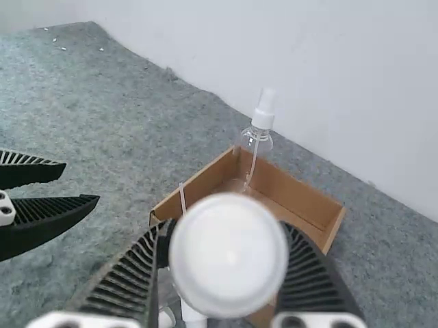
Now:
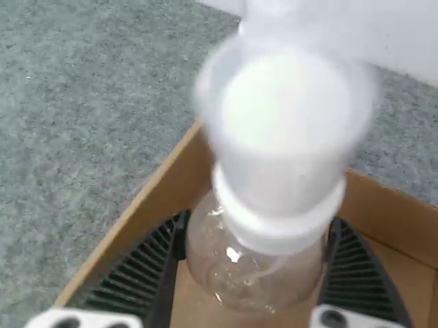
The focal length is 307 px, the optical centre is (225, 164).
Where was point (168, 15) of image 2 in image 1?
[217, 110]
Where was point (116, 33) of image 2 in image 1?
[192, 112]
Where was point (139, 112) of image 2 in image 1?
[199, 146]
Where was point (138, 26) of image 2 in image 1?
[202, 111]
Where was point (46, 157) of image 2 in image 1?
[156, 153]
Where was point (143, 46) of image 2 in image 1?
[204, 120]
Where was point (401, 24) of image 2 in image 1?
[327, 136]
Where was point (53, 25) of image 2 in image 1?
[161, 101]
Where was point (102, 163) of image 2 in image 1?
[181, 161]
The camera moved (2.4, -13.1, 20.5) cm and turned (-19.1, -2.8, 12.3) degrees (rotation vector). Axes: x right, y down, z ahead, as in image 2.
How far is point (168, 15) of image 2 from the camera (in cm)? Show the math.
Same point in image 1: (217, 110)
Lens distortion: small
Without the rotation = (217, 110) rotated by (19.1, 2.8, -12.3) degrees = (207, -4)
Disparity in x = 207 − 168 = 39 px
Pixels from centre = 207 − 225 = -18 px
Depth = (focal length × move right − pixels from centre × move ahead) ÷ disparity = (307 × 2.4 − (-18) × 20.5) ÷ 39 = (736.8 − (-369)) ÷ 39 = 1105.8 ÷ 39 = 28.4 cm
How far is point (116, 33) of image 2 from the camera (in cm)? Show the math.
Same point in image 1: (192, 112)
Lens distortion: small
Without the rotation = (192, 112) rotated by (19.1, 2.8, -12.3) degrees = (181, 5)
Disparity in x = 181 − 116 = 65 px
Pixels from centre = 181 − 225 = -44 px
Depth = (focal length × move right − pixels from centre × move ahead) ÷ disparity = (307 × 2.4 − (-44) × 20.5) ÷ 65 = (736.8 − (-902)) ÷ 65 = 1638.8 ÷ 65 = 25.2 cm
